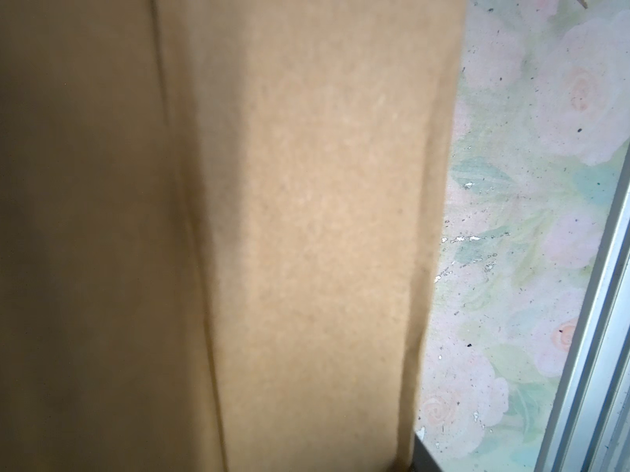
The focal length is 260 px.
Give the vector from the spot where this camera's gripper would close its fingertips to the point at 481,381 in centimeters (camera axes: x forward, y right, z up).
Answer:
(14.8, 15.7, -6.9)

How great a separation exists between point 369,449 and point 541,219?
24.8cm

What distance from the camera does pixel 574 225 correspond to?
0.220m

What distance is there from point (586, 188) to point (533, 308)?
0.100 metres

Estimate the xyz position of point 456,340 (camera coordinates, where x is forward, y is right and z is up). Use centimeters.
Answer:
(23.2, 12.8, -8.9)

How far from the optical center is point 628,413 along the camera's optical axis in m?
0.239

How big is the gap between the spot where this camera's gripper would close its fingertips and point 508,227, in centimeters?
21.7

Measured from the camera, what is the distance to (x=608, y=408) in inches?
9.48

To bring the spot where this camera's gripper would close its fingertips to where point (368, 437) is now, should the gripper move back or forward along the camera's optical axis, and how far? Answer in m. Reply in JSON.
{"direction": "back", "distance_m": 0.038}

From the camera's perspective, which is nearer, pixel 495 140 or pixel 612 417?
pixel 495 140

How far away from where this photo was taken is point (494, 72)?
20.6cm

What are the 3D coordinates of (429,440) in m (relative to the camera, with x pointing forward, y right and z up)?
(0.246, 0.113, -0.189)

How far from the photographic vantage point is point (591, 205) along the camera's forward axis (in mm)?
218

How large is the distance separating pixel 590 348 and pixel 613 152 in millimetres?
160

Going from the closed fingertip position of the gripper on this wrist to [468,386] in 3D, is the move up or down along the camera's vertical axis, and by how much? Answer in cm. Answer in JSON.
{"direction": "down", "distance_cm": 7.4}

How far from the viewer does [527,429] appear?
0.244 m

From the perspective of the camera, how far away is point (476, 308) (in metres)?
0.229

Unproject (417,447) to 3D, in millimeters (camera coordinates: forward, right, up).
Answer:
(58, 24, -46)

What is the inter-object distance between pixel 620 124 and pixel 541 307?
0.144 meters

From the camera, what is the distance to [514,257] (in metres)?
0.223

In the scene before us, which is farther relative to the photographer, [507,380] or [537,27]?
[507,380]

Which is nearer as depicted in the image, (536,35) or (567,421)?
(536,35)

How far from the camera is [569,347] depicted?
0.234 m

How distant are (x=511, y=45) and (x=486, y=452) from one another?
1.097 ft

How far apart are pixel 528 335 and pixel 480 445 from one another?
113mm
